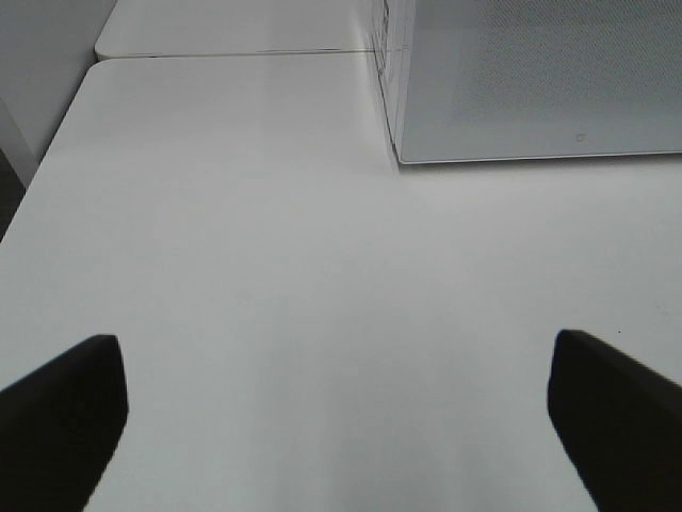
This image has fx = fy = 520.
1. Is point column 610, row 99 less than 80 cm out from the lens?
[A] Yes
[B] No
[A] Yes
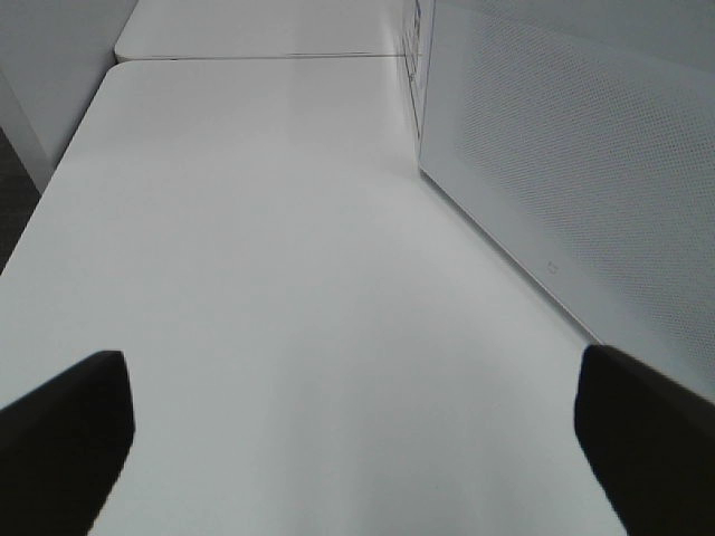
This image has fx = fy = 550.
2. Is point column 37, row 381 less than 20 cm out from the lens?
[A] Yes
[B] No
[B] No
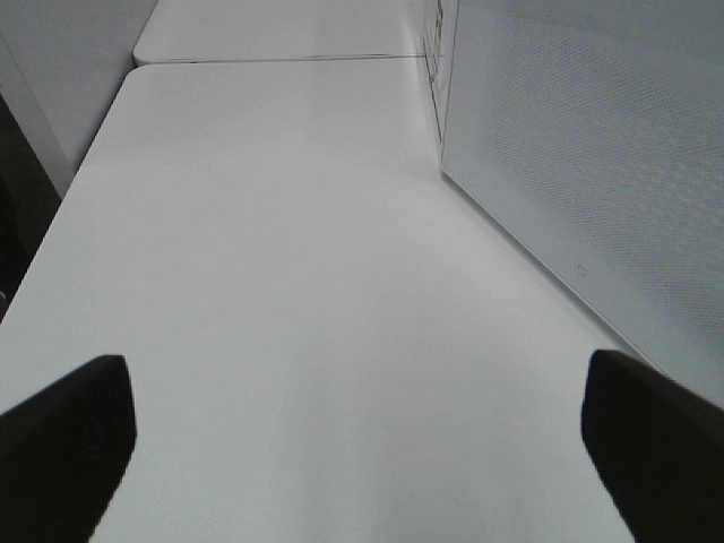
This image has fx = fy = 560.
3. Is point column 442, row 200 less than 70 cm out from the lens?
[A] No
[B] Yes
[B] Yes
